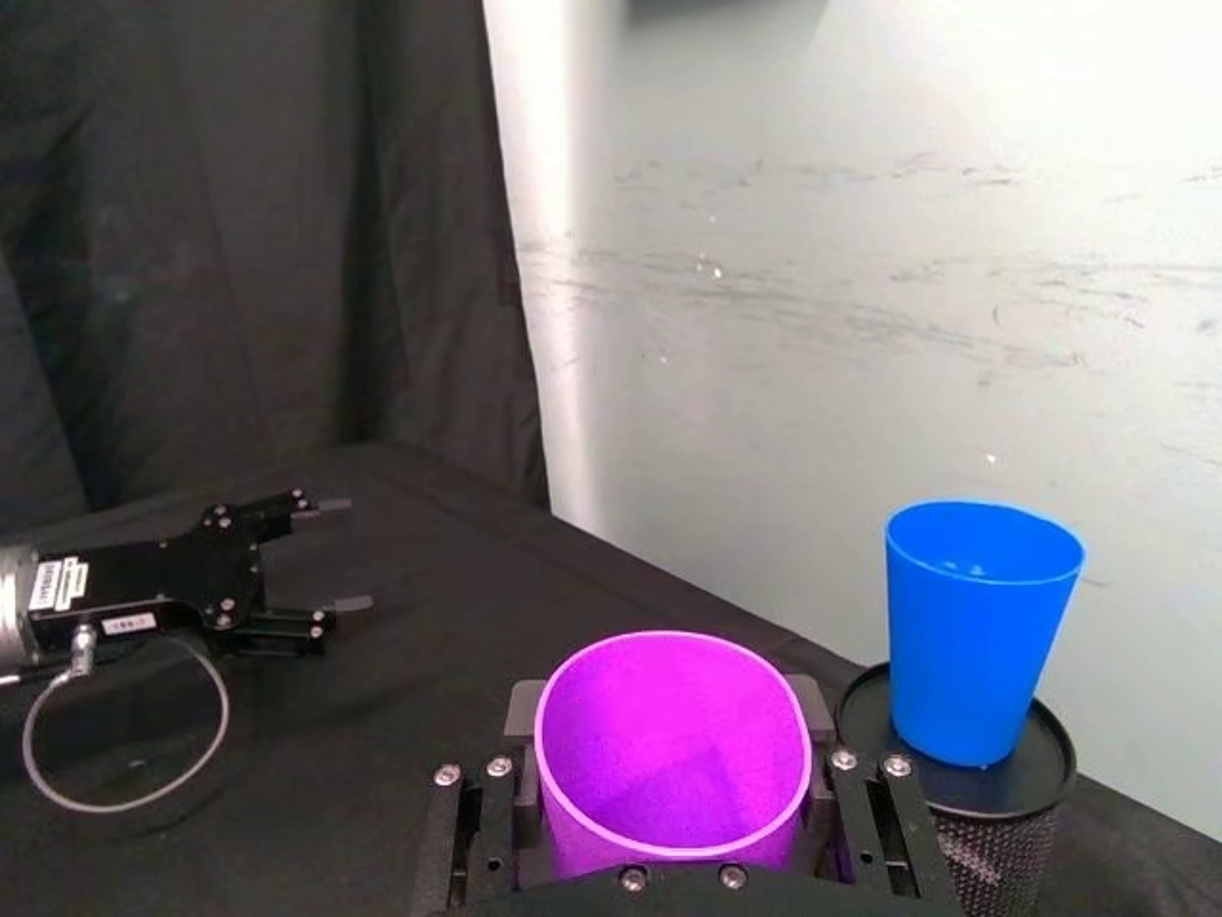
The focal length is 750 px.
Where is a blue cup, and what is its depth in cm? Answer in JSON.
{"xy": [969, 621], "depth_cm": 24.1}
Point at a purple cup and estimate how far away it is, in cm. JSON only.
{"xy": [673, 740], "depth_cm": 16.7}
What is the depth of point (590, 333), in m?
1.035
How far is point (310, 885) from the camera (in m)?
0.340
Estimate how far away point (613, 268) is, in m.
0.966
